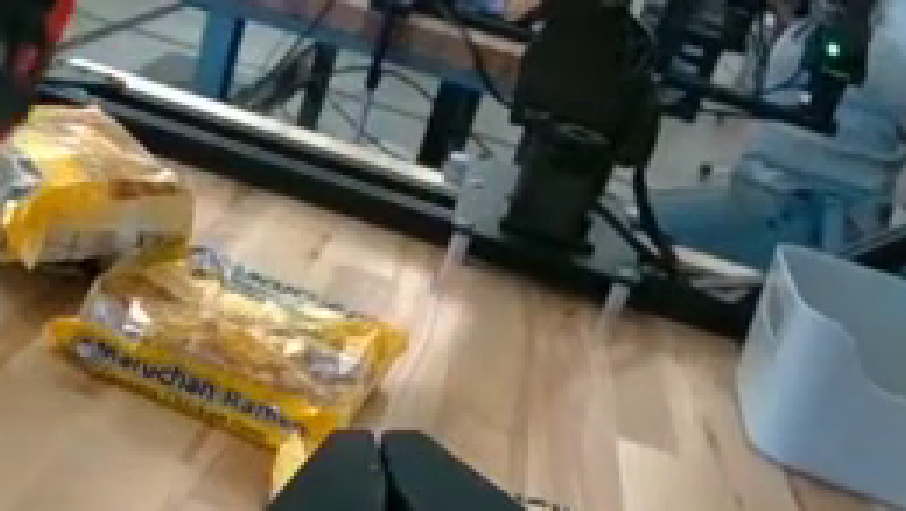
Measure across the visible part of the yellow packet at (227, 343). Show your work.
Physical size ≈ 13.0 cm
Opposite edges: (91, 287), (363, 399)
Apparent size = √((363 - 91)² + (399 - 287)²) = 294 px
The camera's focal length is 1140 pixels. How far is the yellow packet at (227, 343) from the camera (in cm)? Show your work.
Depth = focal length × physical size / apparent size = 1140 × 13.0 / 294 = 50.4 cm
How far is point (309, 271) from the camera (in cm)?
66.1
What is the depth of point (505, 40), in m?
1.857
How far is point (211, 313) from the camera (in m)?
0.515
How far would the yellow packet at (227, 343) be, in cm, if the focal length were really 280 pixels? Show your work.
Depth = focal length × physical size / apparent size = 280 × 13.0 / 294 = 12.4 cm
